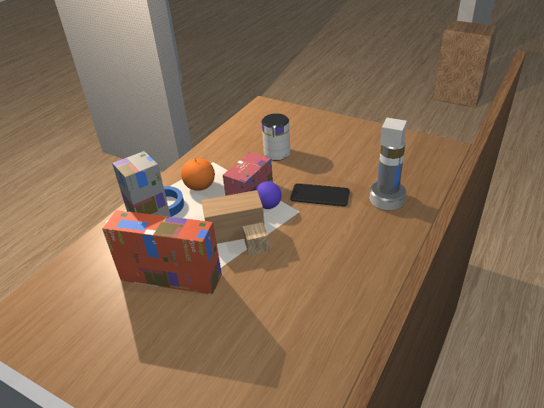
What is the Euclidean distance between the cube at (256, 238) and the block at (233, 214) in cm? 7.3
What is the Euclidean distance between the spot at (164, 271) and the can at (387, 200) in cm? 53.0
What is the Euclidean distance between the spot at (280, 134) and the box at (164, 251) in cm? 50.8
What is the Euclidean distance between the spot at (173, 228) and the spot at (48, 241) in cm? 148.7
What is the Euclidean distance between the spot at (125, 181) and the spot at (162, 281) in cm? 21.5
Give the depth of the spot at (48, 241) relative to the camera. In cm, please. 220.3
